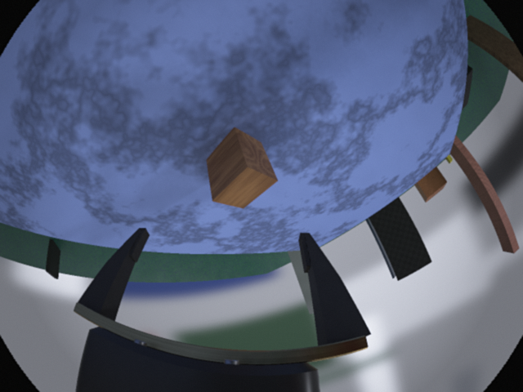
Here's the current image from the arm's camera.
Is the block right of the gripper or left of it?
=> right
Tell me the sideways distance I'd have to cover to line up with the surface at (113, 242).
=> 20.3 cm to the left
From the tips of the fingers, how far forward along the approach axis is the block?
=> 3.0 cm
Find the left/right offset of the surface at (111, 246) relative to the tips of the gripper.
=> 21.7 cm to the left
If we only count the gripper's forward direction, how far is the surface at (222, 152) from the fingertips?
=> 5.6 cm
Project the fingertip-to-surface at (111, 246) vector onto the approach axis: how long is it?
=> 5.9 cm
Along the direction of approach, how far does the surface at (113, 242) lie ahead of the tips?
=> 5.9 cm
